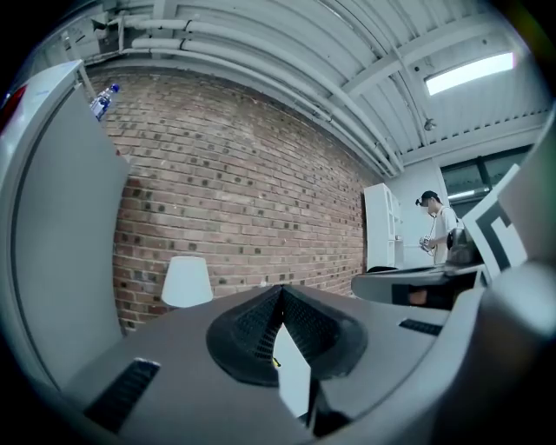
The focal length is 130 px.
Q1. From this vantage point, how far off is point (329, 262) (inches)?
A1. 42.8

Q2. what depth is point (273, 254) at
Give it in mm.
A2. 824

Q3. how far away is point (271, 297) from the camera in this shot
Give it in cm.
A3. 9.1

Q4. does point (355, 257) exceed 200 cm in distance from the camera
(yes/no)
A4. no

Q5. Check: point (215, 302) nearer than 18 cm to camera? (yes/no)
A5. yes

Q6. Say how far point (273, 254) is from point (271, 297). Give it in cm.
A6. 74.9

